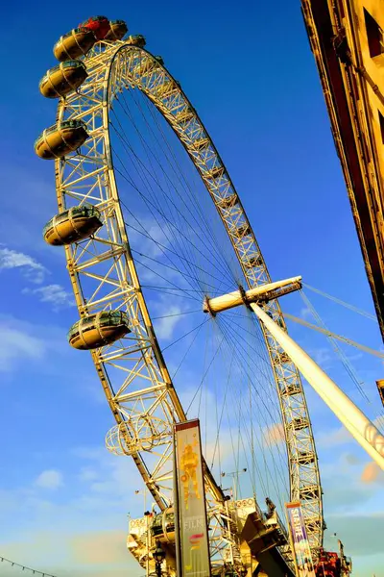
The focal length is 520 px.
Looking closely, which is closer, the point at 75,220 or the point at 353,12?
the point at 353,12

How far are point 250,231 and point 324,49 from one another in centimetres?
4126

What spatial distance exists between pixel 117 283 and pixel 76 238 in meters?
3.90

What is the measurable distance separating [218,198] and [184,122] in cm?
877

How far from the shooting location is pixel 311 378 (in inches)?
824

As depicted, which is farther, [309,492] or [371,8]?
[309,492]

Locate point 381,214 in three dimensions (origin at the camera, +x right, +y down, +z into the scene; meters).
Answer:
(5.56, -2.15, 15.19)

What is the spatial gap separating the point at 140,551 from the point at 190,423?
19332 mm

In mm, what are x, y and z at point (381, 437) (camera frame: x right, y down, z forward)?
(6363, 4978, 17391)

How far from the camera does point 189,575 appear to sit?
1809cm

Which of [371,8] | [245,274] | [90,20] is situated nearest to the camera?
[371,8]

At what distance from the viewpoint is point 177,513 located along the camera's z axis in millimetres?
19000

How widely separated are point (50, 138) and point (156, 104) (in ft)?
56.3

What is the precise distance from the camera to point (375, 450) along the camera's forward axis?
16.7m

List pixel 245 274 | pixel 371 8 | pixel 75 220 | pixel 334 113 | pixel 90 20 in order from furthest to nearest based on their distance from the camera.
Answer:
pixel 245 274 > pixel 90 20 > pixel 75 220 > pixel 334 113 > pixel 371 8

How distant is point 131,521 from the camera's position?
120 feet

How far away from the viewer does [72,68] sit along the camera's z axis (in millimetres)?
35250

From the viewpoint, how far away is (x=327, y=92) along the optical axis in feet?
54.3

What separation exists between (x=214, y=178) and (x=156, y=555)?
132ft

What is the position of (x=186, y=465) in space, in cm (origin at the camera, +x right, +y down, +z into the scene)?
(-21, 717, 2097)

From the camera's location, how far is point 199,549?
18.4 m

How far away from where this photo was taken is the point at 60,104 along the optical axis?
3828 cm
